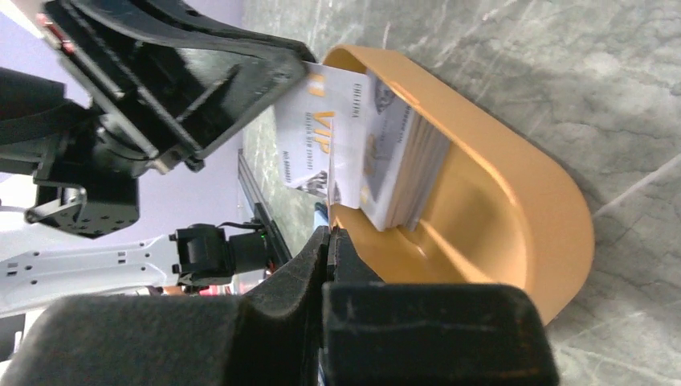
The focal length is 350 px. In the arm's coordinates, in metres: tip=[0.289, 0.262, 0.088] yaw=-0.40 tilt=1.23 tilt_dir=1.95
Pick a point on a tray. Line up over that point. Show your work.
Tray: pixel (514, 202)
Going straight down, the gripper lands at: (465, 218)
Gap right in the image ~ 0.061 m
Gap up in the image ~ 0.021 m
Image right, in the arm's axes = (cos(yaw), sin(yaw)) = (cos(-0.40), sin(-0.40)) = (0.921, -0.389)
Image up, in the arm's axes = (-sin(yaw), cos(yaw)) = (0.389, 0.921)
Move = gap right * image right + gap up * image up = 0.061 * (0.921, -0.389) + 0.021 * (0.389, 0.921) = (0.064, -0.004) m
Goal = tip + move = (0.289, 0.262) + (0.064, -0.004) = (0.353, 0.258) m
Distance to move = sqrt(0.064**2 + (-0.004)**2) = 0.064 m
Already lined up (within 0.02 m)? 0.064 >= 0.02, so no
